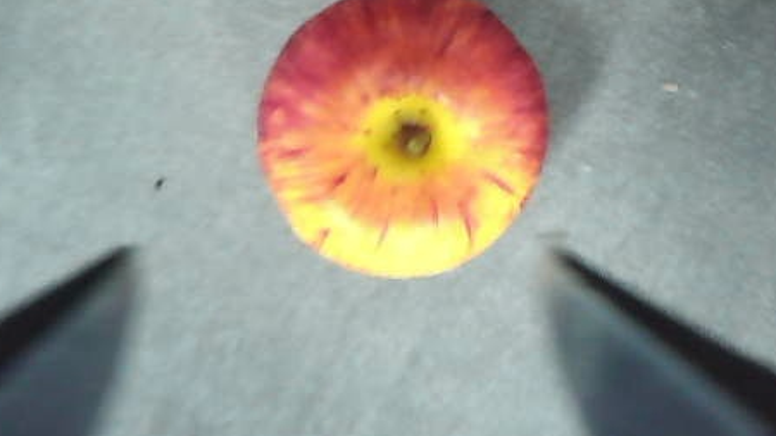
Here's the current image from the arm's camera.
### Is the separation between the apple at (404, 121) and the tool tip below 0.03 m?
No

